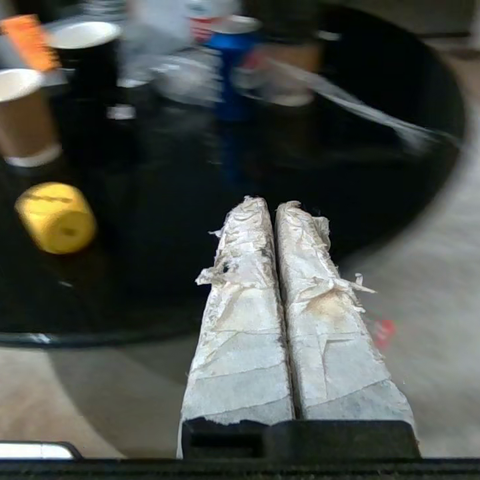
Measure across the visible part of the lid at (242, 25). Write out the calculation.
True size ≈ 5.5 cm
Endpoints: (214, 25), (260, 25)
Apparent size = 260 − 214 = 46 px
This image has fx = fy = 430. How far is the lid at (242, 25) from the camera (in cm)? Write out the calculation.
Distance = focal length × true size ÷ apparent size = 430 × 5.5 ÷ 46 = 51.4 cm
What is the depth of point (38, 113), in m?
0.489
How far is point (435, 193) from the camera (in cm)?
45.2
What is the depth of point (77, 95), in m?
0.573
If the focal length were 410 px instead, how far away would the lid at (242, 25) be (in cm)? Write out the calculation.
Distance = focal length × true size ÷ apparent size = 410 × 5.5 ÷ 46 = 49.0 cm
